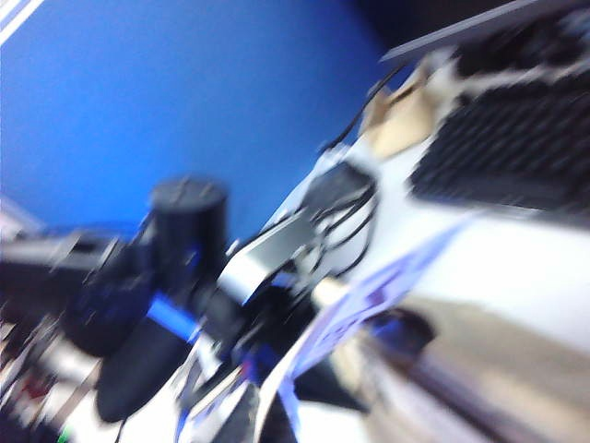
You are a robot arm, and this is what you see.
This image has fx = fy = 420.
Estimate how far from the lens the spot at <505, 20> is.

0.312 m

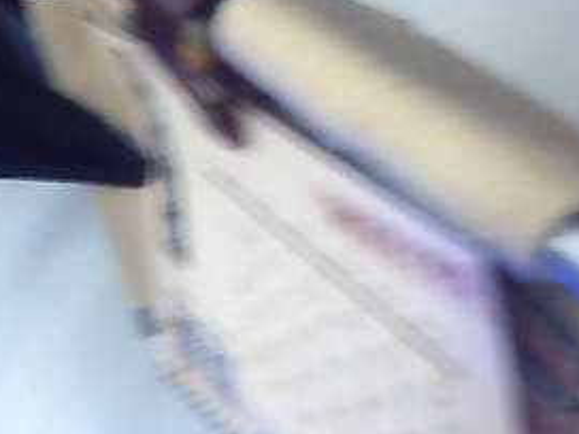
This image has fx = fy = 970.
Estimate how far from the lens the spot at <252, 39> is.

0.156 m

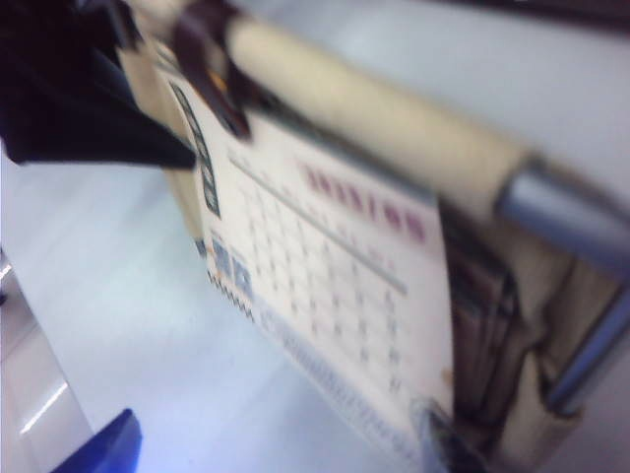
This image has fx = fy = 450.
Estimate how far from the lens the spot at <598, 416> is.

0.164 m

